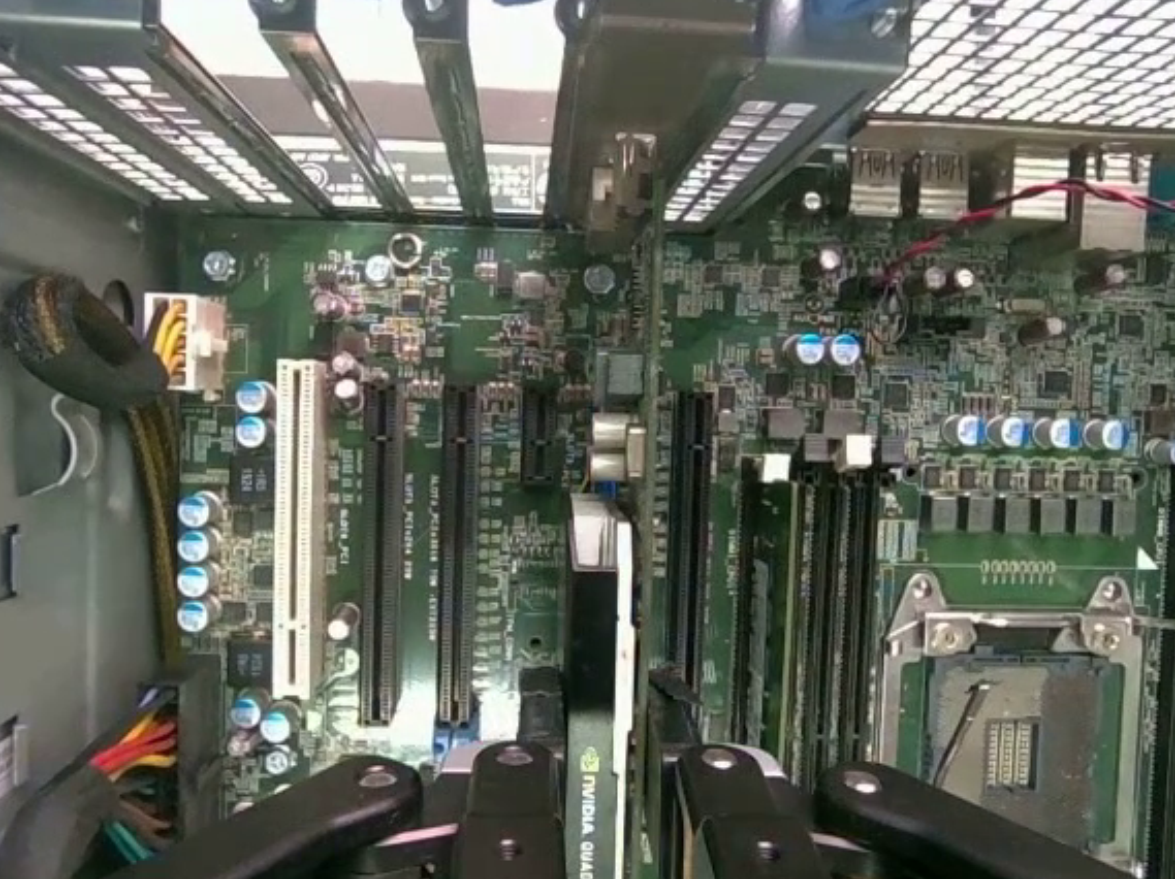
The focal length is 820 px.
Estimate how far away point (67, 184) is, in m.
0.170
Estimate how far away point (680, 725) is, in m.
0.130
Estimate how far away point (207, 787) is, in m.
0.204
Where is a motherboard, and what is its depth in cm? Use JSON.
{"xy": [876, 502], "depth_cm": 21.8}
